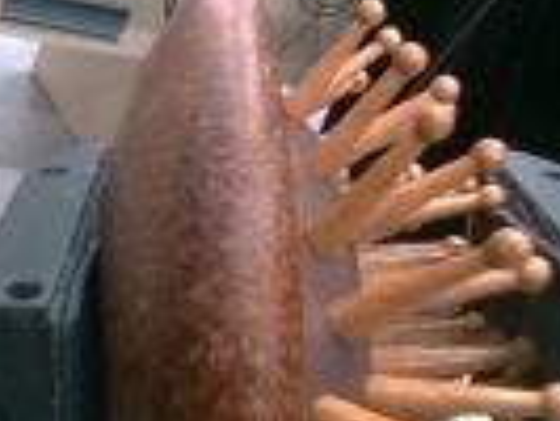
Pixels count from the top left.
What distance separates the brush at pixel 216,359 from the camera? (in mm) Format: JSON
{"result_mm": 75}

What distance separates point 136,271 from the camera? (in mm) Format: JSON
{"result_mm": 83}

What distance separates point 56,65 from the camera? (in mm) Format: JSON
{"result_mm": 1904}

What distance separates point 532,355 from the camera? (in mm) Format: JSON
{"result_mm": 98}

